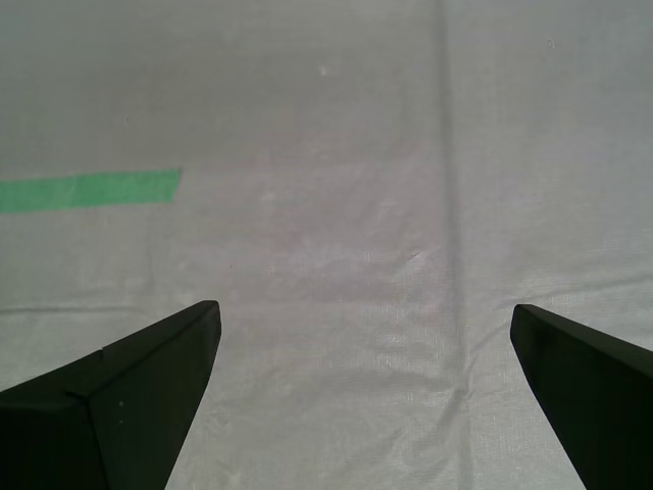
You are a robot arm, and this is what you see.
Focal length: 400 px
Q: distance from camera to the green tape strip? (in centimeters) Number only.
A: 23.7
